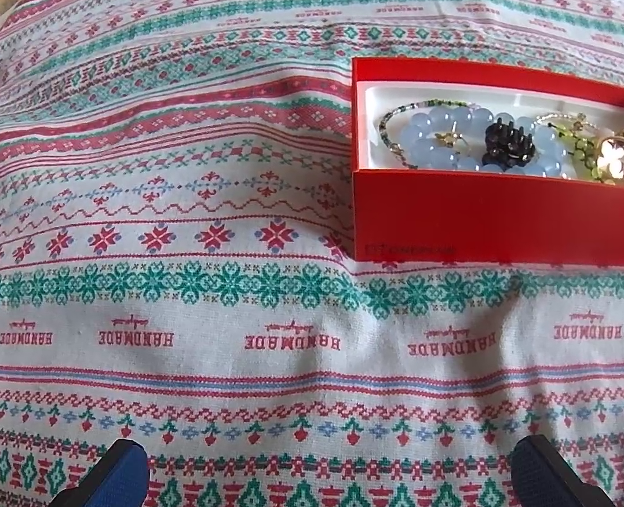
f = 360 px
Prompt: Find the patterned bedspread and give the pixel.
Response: <216, 325>

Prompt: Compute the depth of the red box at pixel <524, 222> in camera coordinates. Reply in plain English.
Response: Its depth is about 168 mm.

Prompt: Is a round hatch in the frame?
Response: No

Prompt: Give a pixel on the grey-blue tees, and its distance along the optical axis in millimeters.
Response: I can't see the grey-blue tees here.

